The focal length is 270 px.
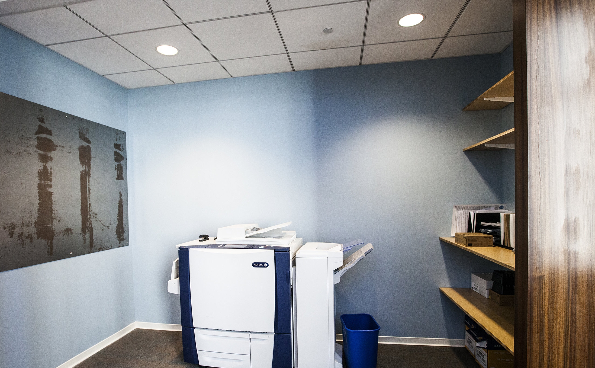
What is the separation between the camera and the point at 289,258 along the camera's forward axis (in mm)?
1893

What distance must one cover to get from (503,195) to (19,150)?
11.9 feet

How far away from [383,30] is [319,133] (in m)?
0.94

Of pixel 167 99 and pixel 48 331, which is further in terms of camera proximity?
pixel 167 99

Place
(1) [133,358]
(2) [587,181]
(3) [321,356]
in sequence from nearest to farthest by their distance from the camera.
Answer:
1. (2) [587,181]
2. (3) [321,356]
3. (1) [133,358]

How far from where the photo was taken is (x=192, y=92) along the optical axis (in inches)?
108

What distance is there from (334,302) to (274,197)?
1070 millimetres

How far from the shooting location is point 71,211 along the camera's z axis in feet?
7.17

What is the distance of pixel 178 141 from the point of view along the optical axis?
2.75m

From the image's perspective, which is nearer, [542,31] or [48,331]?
[542,31]

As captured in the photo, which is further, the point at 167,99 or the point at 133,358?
the point at 167,99

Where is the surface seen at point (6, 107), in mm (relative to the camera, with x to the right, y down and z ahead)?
(-1891, -495, 1797)

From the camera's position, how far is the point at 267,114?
261 centimetres

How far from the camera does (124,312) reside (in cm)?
265

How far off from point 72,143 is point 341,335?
279 centimetres

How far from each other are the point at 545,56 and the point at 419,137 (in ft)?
5.57

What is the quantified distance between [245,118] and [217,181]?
0.67 m

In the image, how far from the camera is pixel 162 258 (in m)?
2.74

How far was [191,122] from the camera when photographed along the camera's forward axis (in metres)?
2.74

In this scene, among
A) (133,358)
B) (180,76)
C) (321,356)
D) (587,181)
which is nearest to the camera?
(587,181)

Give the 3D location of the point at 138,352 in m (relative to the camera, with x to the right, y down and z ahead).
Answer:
(-1.36, 1.44, 2.30)

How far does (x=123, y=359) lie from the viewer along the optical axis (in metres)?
2.20

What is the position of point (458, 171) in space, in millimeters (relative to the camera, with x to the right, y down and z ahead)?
(1387, -102, 2339)
